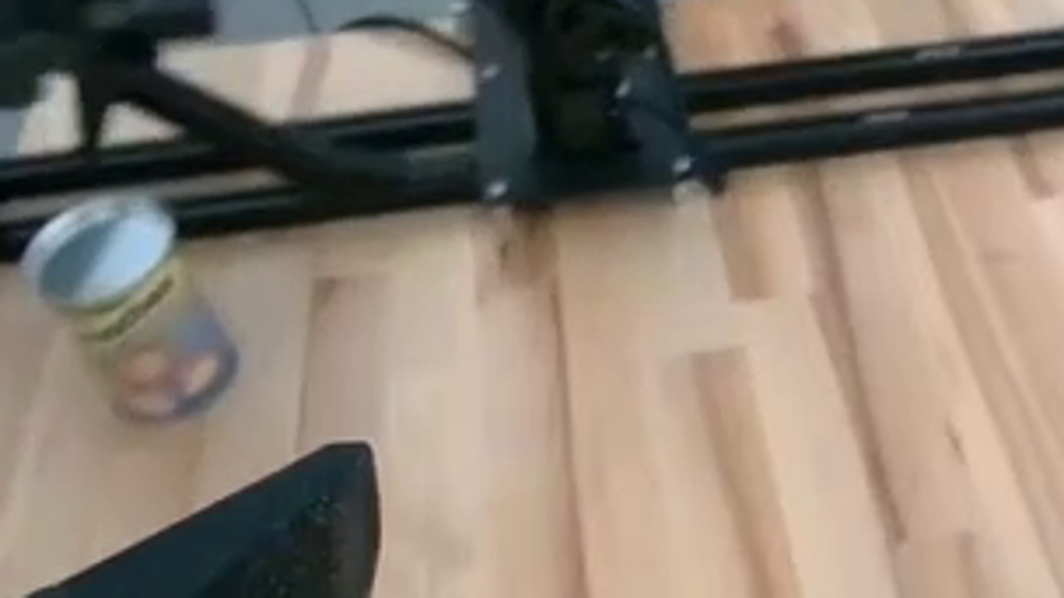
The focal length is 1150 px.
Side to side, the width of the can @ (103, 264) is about 5.7 centimeters.
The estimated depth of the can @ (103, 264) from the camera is 52.8 centimeters.
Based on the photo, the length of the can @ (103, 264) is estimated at 11.6 centimeters.
